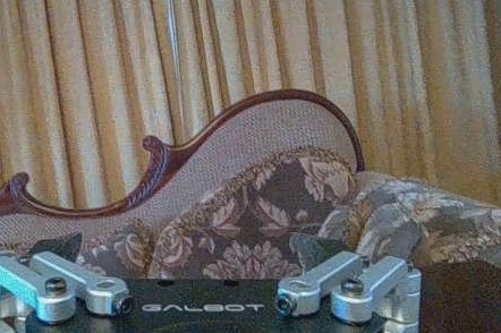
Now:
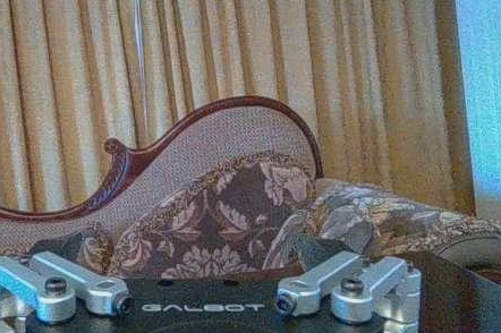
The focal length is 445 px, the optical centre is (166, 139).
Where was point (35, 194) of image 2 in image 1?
[76, 191]
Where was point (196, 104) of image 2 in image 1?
[232, 99]
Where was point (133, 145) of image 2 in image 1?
[170, 142]
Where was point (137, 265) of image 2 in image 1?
[179, 261]
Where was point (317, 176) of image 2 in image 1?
[359, 169]
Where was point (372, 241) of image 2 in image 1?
[420, 242]
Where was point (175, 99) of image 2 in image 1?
[211, 94]
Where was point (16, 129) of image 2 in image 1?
[55, 127]
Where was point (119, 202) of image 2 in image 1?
[158, 198]
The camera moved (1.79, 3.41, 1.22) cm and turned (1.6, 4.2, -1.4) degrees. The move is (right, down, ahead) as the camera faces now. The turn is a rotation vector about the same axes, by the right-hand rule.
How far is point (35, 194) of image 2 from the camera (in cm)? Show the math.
In image 1: (76, 191)
Lens distortion: small
Without the rotation = (76, 191) rotated by (-1.6, -4.2, 1.4) degrees = (40, 202)
Disparity in y = 202 - 194 = 8 px, too small to triangulate
Depth ≈ 229.6 cm
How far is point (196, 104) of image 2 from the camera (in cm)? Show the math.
In image 1: (232, 99)
Lens distortion: small
Without the rotation = (232, 99) rotated by (-1.6, -4.2, 1.4) degrees = (200, 113)
Disparity in y = 113 - 104 = 9 px, too small to triangulate
Depth ≈ 229.5 cm
